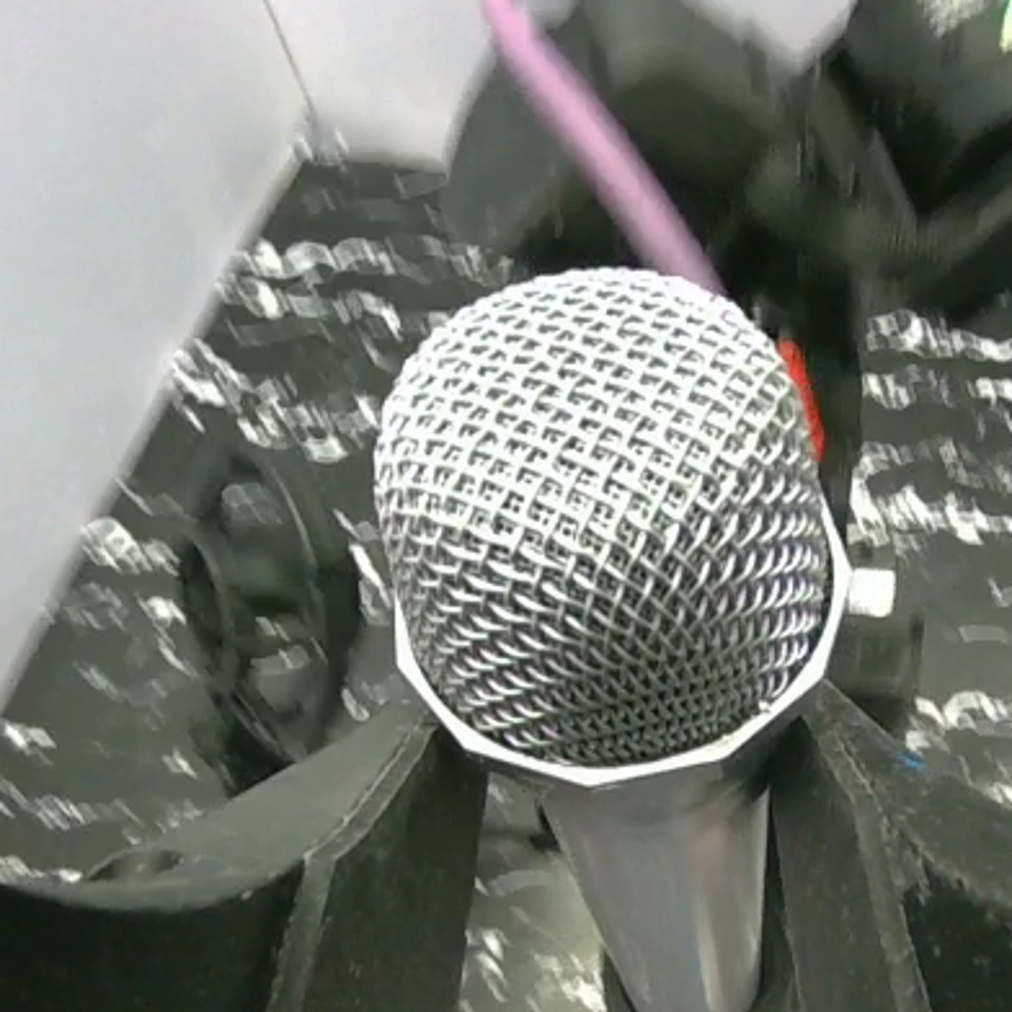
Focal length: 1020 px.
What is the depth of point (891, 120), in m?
0.24
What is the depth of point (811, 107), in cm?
24.1
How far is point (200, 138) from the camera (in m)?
0.73
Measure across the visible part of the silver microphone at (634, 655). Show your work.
Real size ≈ 4.3 cm
Edge pixels: (416, 688), (837, 625)
Size in the image = √((837 − 416)² + (688 − 625)²) = 426 px
